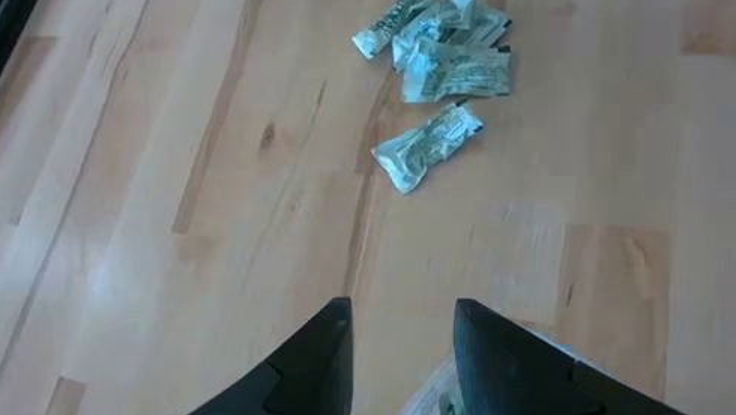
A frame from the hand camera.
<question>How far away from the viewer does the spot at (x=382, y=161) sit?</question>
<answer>The picture puts the spot at (x=382, y=161) at a depth of 26.2 cm.</answer>
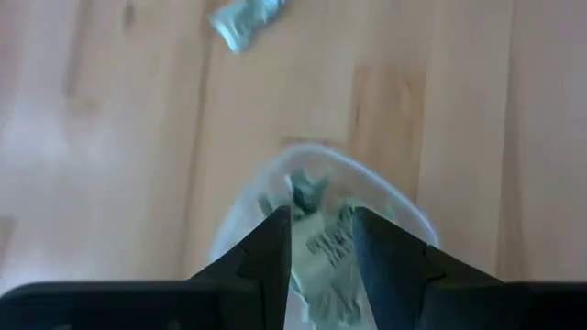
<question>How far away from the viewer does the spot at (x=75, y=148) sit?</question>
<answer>The picture puts the spot at (x=75, y=148) at a depth of 21.7 cm.</answer>
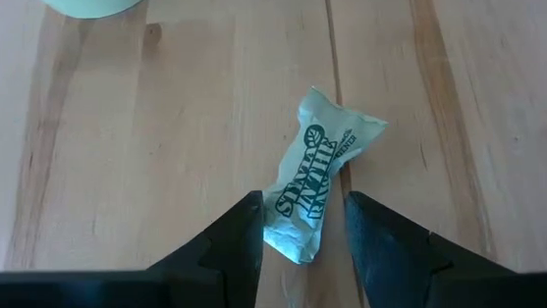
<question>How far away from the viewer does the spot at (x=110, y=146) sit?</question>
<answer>The picture puts the spot at (x=110, y=146) at a depth of 13.0 cm.</answer>
